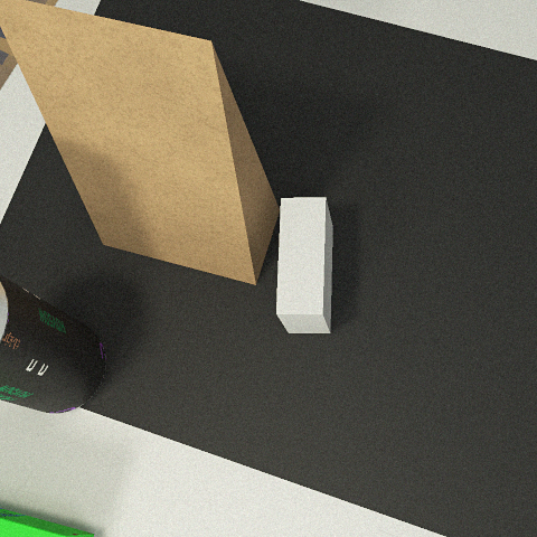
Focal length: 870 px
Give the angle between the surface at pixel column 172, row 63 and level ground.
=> 76°
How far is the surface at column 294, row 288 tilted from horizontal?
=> 0°
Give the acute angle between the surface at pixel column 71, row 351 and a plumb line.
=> 0°
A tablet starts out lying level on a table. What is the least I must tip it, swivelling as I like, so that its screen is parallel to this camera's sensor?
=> 18°
